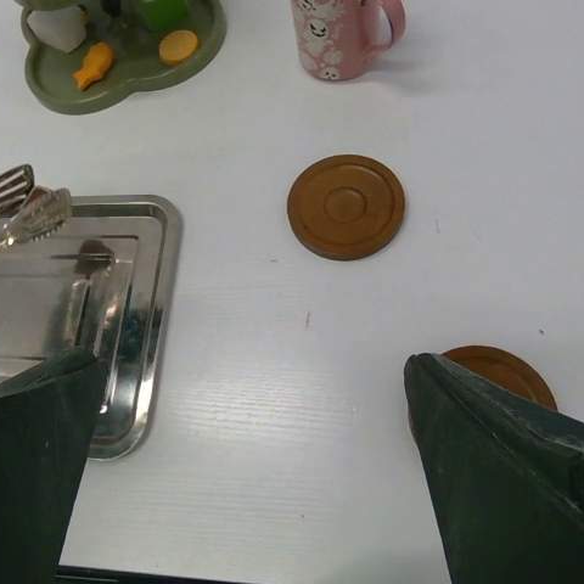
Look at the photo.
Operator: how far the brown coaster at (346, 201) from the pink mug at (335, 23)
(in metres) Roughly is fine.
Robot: ~0.17 metres
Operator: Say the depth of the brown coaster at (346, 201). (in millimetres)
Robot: The brown coaster at (346, 201) sits about 494 millimetres away.
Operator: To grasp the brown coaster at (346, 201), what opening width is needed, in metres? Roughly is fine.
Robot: I'd say 0.11 metres.
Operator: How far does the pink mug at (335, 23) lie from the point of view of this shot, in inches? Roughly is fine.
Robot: Its depth is about 19 inches.
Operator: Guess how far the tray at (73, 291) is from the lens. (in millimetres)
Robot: The tray at (73, 291) sits about 515 millimetres away.
